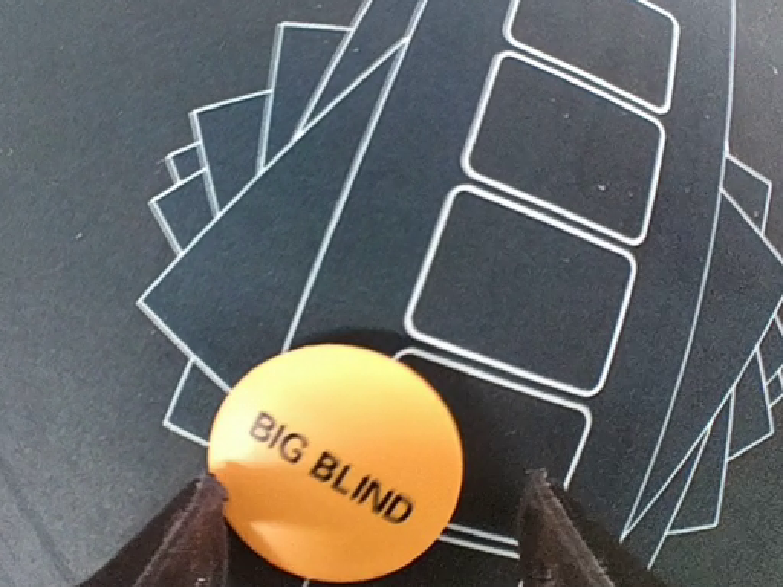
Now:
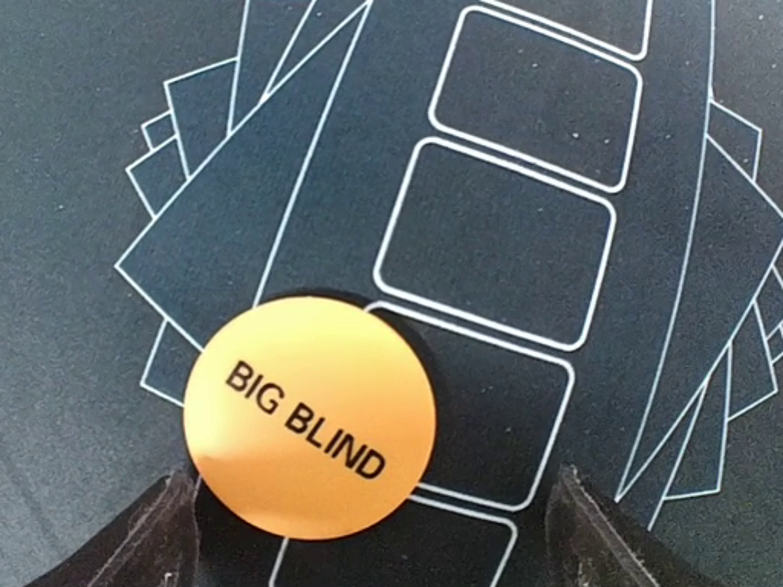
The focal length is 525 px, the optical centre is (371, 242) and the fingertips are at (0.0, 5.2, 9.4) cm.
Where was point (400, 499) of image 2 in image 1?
[428, 542]
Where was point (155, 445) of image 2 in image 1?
[177, 484]
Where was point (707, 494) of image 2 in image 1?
[706, 528]
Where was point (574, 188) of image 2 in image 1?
[598, 240]
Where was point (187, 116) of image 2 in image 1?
[216, 149]
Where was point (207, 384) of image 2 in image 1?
[233, 426]
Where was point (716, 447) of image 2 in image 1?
[716, 484]
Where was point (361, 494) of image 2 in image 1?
[388, 538]
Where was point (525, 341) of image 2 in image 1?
[547, 388]
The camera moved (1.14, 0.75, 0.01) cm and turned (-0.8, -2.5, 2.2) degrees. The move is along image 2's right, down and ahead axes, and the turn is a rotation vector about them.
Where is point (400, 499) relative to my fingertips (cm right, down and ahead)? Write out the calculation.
In image 1: (428, 542)
Lens distortion: too large to triangulate
Depth: about 9.1 cm
Right of the camera: about 0.5 cm
Down from the camera: about 4.9 cm
Offset = (right, down, depth) - fingertips = (0.5, 4.9, 9.1) - (0.0, 5.2, 9.4) = (0.5, -0.3, -0.3) cm
Between the fingers? yes
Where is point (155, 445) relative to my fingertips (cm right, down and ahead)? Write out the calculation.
In image 1: (177, 484)
Lens distortion: significant, but it mostly cancels in the depth
Without the rotation = (177, 484) rotated by (0.8, 2.5, -2.2) degrees = (213, 478)
Parallax in x = 213 - 155 = 58 px
Pixels from centre = 213 - 371 = -158 px
Depth = (focal length * move right - pixels from centre * move ahead) / parallax = (525 * 1.14 - (-158) * 0.01) / 58 = (598.5 - (-1.58)) / 58 = 600.08 / 58 = 10.3 cm
Right of the camera: about -4.8 cm
Down from the camera: about 4.5 cm
Offset = (right, down, depth) - fingertips = (-4.8, 4.5, 10.3) - (0.0, 5.2, 9.4) = (-4.8, -0.7, 0.9) cm
Between the fingers? maybe
